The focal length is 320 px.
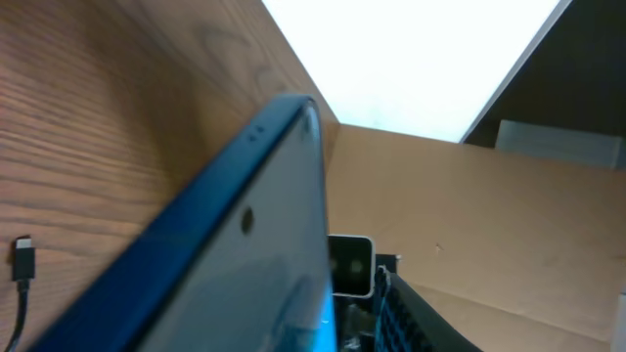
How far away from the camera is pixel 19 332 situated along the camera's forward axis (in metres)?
0.238

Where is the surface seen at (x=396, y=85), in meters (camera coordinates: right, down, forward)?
(0.161, -0.180, 0.628)

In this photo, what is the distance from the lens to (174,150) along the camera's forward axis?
13.88 inches

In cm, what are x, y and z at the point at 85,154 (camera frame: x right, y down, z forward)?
(-18.8, -1.8, 25.8)

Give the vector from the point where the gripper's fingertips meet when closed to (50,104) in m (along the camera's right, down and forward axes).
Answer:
(-0.189, -0.086, 0.130)

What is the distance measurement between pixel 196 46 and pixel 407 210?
726mm

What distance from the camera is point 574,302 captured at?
2.501 feet

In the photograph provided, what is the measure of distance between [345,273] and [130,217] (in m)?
0.226

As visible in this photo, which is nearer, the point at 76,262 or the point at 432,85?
the point at 76,262

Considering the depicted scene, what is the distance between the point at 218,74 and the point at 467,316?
2.748 feet

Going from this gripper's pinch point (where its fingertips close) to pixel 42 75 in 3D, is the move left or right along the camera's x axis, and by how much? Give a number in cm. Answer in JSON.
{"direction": "left", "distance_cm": 18.7}

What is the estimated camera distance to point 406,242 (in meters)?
0.896

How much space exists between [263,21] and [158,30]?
0.663 ft

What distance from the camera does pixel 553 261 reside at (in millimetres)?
784

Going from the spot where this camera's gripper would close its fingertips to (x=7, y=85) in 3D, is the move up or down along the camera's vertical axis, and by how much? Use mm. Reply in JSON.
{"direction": "up", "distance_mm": 92}

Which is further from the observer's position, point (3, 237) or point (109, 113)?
point (109, 113)

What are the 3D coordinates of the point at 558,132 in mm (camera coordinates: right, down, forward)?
(704, -128, 913)

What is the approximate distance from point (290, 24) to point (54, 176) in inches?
15.35

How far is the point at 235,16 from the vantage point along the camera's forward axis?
1.310ft

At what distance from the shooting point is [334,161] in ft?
3.305

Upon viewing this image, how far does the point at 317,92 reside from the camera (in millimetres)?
756

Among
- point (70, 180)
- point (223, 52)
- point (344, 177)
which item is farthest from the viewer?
point (344, 177)

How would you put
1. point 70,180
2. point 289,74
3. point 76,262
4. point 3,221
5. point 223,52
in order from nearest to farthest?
point 3,221, point 70,180, point 76,262, point 223,52, point 289,74

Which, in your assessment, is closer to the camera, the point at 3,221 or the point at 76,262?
the point at 3,221

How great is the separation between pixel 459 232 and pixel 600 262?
0.316m

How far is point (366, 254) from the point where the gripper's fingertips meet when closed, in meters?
0.140

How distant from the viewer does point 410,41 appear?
1.526 ft
